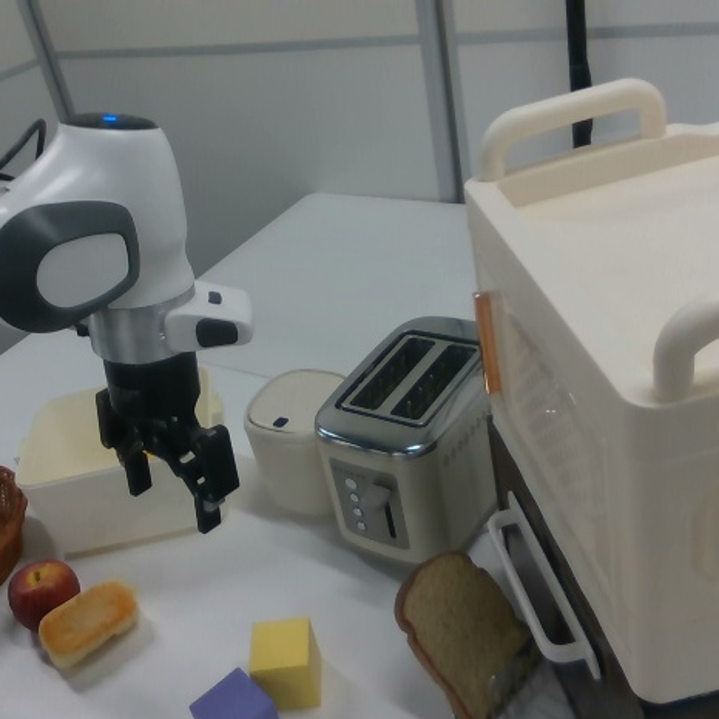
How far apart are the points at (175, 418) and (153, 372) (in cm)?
4.9
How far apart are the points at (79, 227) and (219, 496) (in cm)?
25.5
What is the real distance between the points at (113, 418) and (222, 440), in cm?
12.9
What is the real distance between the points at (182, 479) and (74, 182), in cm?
26.6
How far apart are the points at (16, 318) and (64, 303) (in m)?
0.033
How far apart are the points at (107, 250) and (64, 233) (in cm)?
3.4
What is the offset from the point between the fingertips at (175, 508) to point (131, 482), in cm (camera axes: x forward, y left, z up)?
1.3, 4.0, 2.2
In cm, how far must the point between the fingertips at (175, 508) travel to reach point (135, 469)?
5.1
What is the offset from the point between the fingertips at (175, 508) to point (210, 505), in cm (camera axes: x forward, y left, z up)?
-5.3, -3.5, 1.0
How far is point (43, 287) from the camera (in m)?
0.607
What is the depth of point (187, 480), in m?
0.773
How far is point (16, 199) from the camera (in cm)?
61.0
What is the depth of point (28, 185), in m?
0.619
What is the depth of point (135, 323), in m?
0.696
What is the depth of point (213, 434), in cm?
74.4
